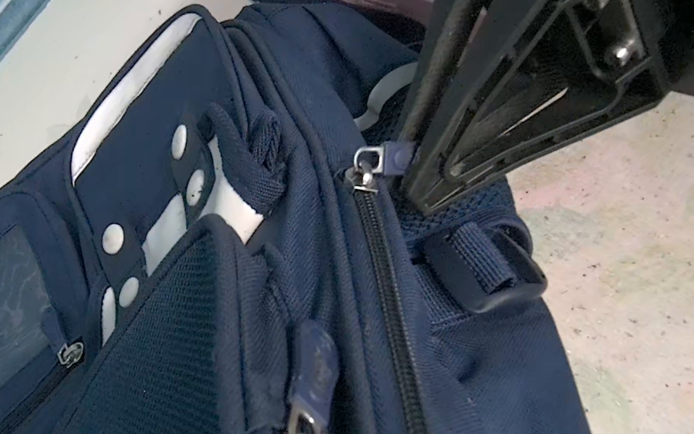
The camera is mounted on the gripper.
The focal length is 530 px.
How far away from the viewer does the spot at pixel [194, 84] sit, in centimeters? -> approximately 22.6 cm
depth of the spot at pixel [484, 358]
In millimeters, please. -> approximately 159 mm
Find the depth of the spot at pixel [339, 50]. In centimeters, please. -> approximately 23.3 cm
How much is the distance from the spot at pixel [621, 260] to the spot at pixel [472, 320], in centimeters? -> approximately 16.3 cm
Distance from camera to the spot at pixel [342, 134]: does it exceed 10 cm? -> yes
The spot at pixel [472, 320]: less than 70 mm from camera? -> no
